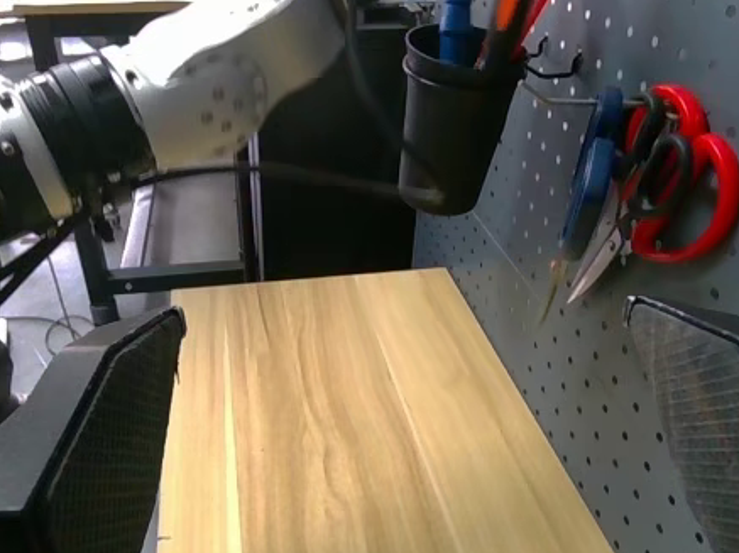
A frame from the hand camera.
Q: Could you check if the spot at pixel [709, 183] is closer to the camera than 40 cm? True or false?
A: true
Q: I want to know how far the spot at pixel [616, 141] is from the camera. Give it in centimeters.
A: 35.9
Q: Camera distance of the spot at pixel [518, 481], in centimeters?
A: 47.1
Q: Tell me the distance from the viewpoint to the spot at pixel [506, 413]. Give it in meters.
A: 0.528
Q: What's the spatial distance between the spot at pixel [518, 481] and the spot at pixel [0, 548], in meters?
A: 0.449
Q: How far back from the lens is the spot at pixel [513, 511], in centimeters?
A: 45.0
